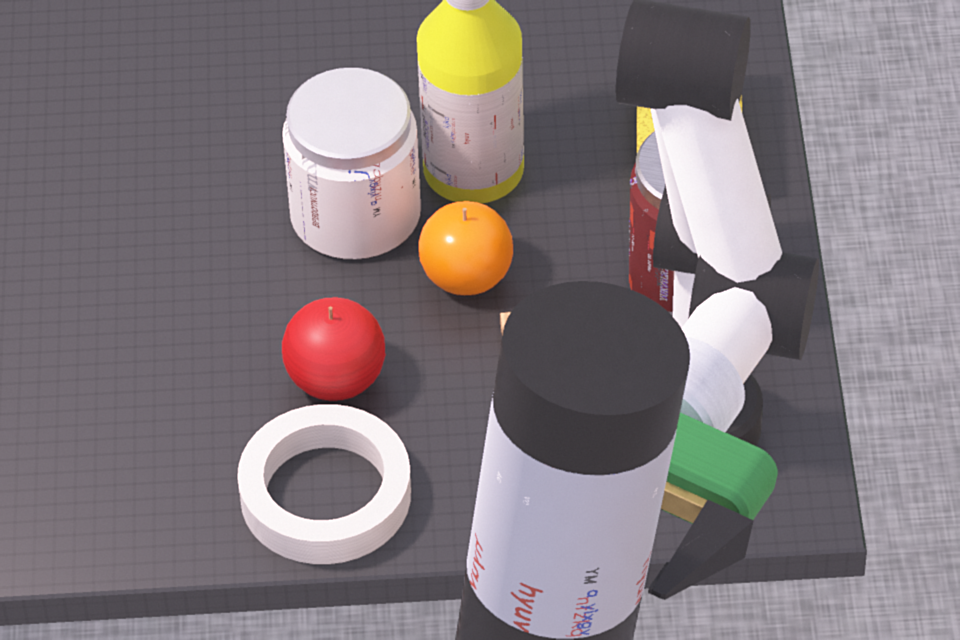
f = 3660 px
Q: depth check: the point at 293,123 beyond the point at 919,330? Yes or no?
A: No.
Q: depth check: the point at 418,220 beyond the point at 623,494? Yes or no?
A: Yes.
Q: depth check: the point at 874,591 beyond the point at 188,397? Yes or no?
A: Yes.
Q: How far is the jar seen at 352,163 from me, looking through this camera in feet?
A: Roughly 7.7 feet.
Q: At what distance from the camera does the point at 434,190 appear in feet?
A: Roughly 8.1 feet.
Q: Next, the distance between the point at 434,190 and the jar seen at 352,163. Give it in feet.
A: Roughly 0.4 feet.
